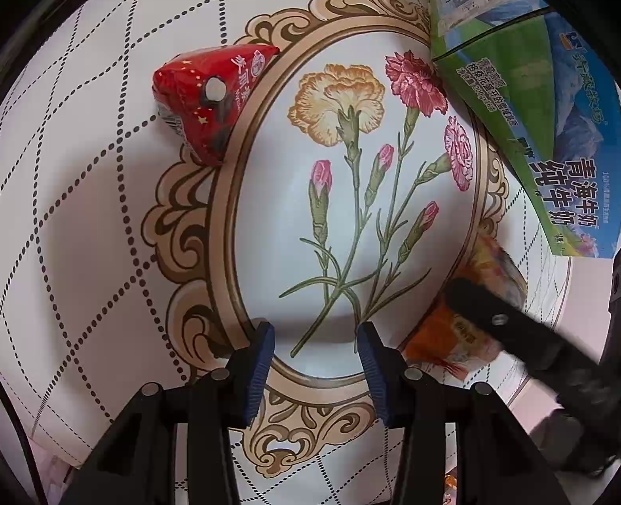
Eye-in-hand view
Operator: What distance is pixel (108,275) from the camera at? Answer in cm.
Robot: 7.8 cm
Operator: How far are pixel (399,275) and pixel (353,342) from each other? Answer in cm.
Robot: 4.1 cm
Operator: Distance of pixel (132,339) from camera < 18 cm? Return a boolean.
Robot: true
